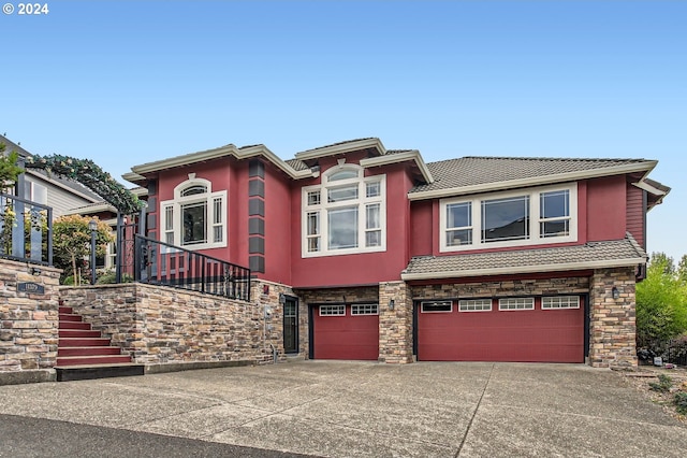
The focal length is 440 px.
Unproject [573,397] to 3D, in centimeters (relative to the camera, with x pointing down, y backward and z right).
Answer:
(279, -728, 383)

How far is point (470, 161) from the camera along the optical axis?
631 inches

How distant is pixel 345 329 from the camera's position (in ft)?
47.7

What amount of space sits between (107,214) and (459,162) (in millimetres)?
14099

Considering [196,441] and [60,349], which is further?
[60,349]

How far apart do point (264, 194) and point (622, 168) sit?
10.0 meters

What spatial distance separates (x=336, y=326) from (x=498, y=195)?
21.9 feet

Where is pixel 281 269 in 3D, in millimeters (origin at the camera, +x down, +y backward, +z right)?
(1292, -14047, -1981)

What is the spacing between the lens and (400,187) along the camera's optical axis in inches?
527

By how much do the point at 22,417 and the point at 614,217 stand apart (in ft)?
44.1

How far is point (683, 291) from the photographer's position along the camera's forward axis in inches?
738

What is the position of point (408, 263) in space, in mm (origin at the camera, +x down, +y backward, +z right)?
(1084, -13602, 2018)

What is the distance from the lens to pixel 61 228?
13.4m

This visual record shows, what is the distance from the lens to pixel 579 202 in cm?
1245

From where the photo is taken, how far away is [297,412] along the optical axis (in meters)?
5.38

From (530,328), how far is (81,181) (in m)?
13.0

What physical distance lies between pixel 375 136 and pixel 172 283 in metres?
7.41

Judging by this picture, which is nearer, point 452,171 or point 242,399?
point 242,399

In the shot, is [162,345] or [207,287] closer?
[162,345]

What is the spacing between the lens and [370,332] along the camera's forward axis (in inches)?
561

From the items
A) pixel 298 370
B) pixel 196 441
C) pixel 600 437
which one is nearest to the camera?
pixel 196 441

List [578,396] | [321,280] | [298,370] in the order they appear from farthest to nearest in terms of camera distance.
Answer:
[321,280] > [298,370] > [578,396]

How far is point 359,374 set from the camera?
9.94 meters
